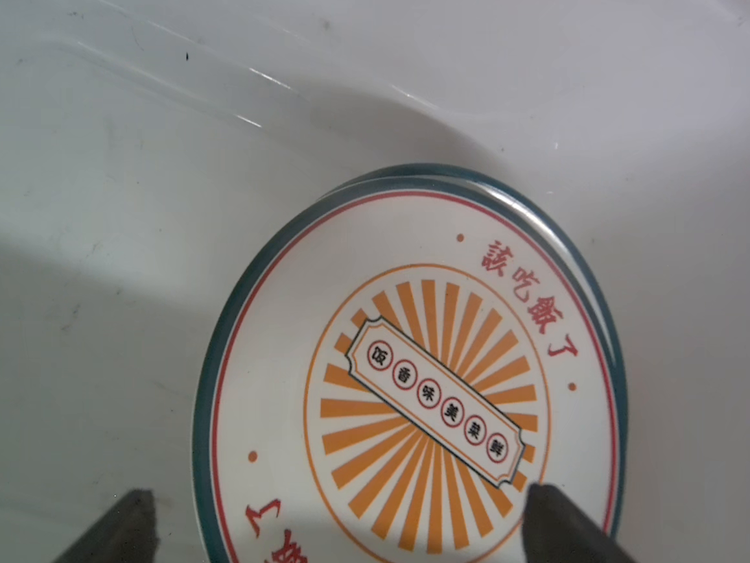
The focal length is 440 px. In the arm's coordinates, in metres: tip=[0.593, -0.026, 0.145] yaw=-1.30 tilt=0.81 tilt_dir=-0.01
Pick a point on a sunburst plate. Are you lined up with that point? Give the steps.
Sunburst plate: pixel (409, 393)
Spot straight below the gripper: (287, 475)
Error right in the image ≈ 0.049 m
Error up in the image ≈ 0.027 m
Image right, in the arm's axes = (cos(yaw), sin(yaw)) = (cos(-1.30), sin(-1.30)) = (0.267, -0.964)
Image up, in the arm's axes = (-sin(yaw), cos(yaw)) = (0.964, 0.267)
Move = error right · image right + error up · image up = 0.049 · (0.267, -0.964) + 0.027 · (0.964, 0.267) = (0.039, -0.040) m
New position = tip + move = (0.593, -0.026) + (0.039, -0.040) = (0.632, -0.066) m
Distance to move = √(0.039² + (-0.040)²) = 0.056 m
Lined up (within 0.02 m)? 0.056 ≥ 0.02, so no
